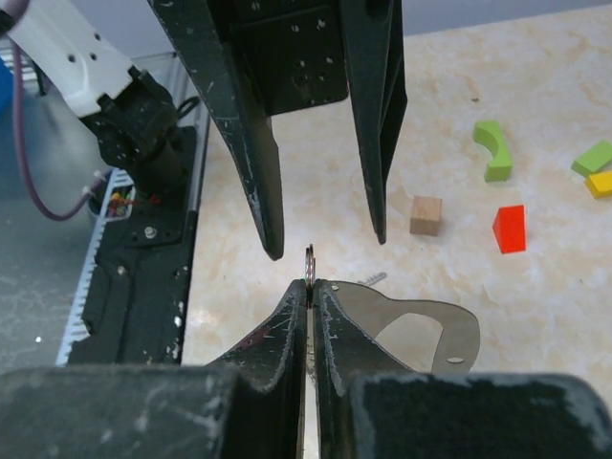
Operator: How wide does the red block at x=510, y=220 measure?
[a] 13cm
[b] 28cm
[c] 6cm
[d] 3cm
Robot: [d]
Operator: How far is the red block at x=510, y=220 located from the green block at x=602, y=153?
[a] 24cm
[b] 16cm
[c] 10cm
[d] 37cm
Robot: [b]
